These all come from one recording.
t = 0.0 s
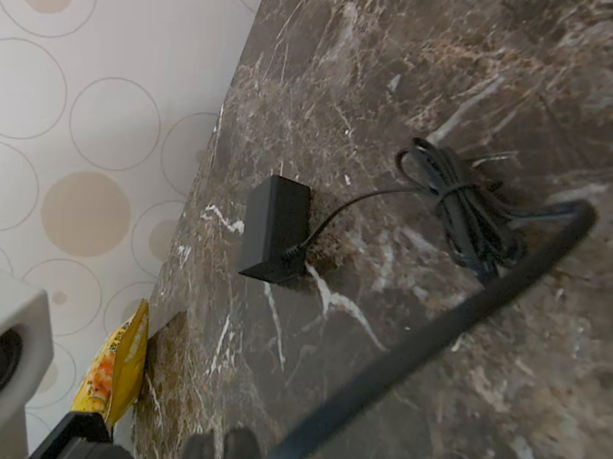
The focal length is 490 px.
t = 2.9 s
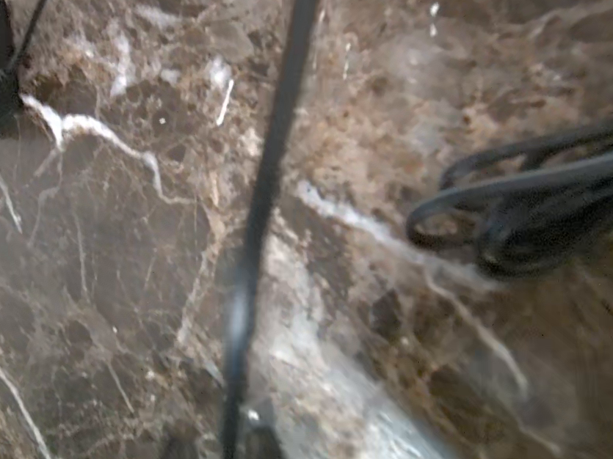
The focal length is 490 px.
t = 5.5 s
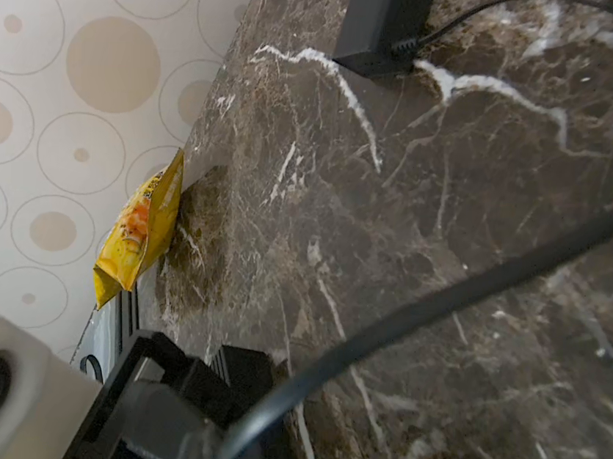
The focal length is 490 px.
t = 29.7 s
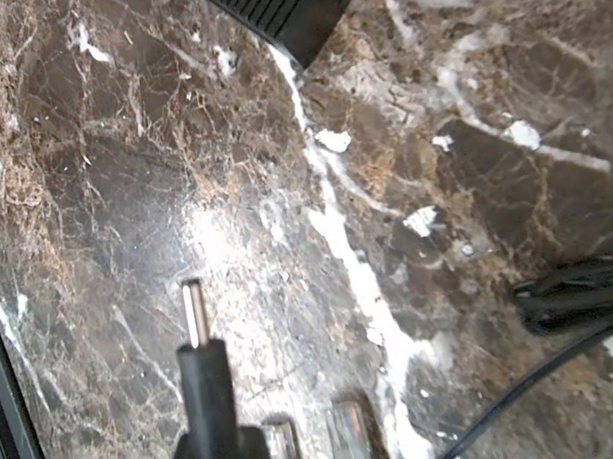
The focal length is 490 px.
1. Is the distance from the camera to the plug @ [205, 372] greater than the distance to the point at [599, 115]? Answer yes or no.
no
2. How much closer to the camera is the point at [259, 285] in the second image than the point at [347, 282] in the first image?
104 millimetres
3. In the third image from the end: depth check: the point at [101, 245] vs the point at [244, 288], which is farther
the point at [101, 245]
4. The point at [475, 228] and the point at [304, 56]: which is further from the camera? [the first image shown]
the point at [304, 56]
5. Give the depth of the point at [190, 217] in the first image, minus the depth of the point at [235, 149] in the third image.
100 millimetres
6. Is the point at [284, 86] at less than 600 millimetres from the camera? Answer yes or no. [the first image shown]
yes
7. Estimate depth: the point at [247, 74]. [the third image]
424 millimetres
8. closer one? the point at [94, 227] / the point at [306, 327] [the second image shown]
the point at [306, 327]
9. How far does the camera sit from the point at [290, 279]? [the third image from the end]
129 millimetres
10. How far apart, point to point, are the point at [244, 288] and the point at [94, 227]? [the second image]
69 millimetres
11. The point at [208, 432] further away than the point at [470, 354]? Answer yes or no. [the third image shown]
no
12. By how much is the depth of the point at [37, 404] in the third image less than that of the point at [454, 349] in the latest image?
29 millimetres
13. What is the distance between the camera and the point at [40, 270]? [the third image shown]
616 millimetres
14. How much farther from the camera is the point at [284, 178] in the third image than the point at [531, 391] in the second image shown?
213 millimetres
